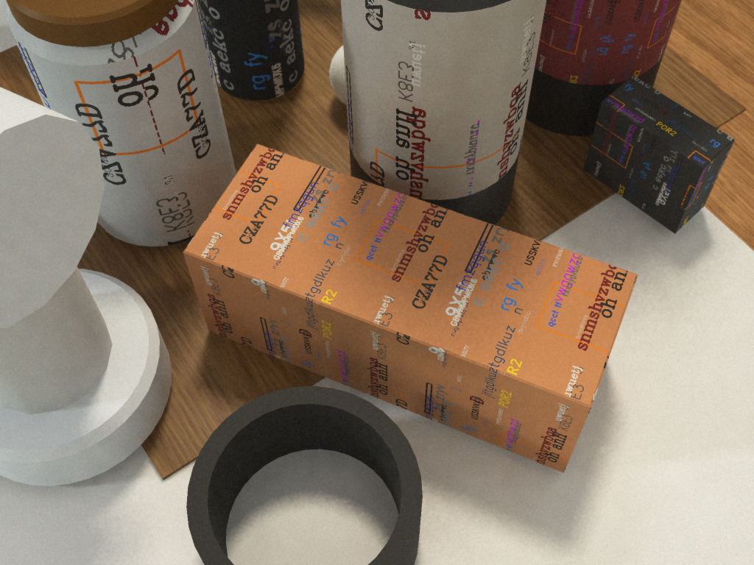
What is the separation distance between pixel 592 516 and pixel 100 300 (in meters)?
0.24

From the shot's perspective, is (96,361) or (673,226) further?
(673,226)

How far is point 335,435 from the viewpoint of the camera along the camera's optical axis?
407 millimetres

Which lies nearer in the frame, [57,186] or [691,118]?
[57,186]

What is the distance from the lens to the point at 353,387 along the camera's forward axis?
436 millimetres

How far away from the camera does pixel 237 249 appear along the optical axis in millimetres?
398

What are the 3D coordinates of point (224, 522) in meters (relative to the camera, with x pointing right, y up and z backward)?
(-0.066, -0.104, -0.400)

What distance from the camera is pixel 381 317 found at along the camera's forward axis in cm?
37.9

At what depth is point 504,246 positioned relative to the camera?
15.64 inches

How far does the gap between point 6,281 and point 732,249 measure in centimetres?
35.5

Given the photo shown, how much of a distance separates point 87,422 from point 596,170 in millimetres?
290

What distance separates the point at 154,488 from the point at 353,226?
14.8 centimetres

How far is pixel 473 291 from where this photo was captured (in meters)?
0.39

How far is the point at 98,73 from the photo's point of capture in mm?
374

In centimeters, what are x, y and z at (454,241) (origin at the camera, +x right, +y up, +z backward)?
(3.4, 1.8, -39.9)

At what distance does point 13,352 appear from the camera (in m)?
0.35

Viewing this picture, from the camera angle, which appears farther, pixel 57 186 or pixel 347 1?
pixel 347 1
